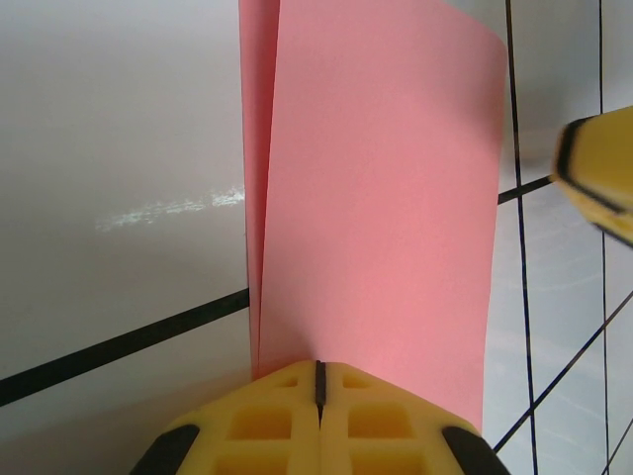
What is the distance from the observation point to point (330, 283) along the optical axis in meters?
0.098

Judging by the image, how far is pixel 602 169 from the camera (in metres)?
0.088

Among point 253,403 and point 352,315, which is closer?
point 253,403

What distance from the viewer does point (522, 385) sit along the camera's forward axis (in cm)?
17.0

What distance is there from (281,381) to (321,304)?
0.074ft

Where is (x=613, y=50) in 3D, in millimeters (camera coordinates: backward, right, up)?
(-215, 166, 105)

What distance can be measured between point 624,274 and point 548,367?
12.2 centimetres

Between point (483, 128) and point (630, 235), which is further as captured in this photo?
point (483, 128)

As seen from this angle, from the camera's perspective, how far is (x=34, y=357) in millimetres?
61

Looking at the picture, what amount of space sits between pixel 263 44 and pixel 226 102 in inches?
0.64

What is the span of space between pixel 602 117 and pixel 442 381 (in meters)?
0.090

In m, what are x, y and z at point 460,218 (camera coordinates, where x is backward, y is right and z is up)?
(-0.132, 0.049, 0.007)

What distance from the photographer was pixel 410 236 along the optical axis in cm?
11.6

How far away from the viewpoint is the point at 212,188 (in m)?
0.078

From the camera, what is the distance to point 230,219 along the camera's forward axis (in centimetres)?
8.1

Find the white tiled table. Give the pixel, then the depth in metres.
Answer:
(119, 148), 0.067 metres

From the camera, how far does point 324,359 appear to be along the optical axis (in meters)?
0.098

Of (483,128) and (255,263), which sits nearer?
(255,263)
